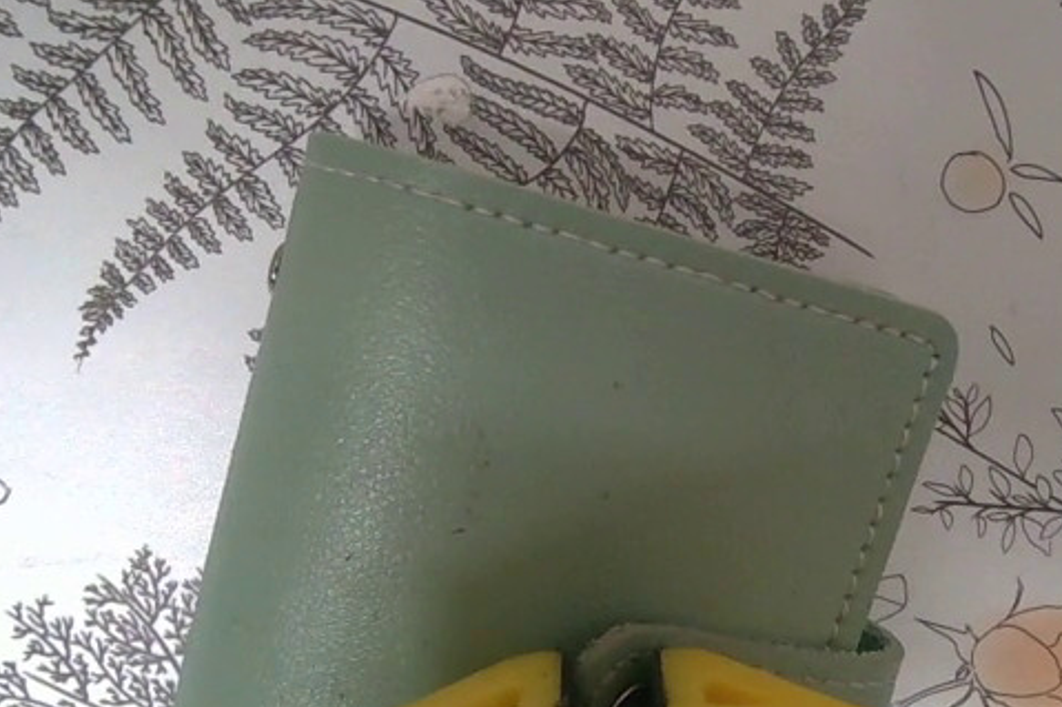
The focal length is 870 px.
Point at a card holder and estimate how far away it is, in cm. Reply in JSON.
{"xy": [542, 419], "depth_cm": 9.1}
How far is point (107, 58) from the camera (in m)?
0.103
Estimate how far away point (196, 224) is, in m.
0.106
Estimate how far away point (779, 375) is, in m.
0.093
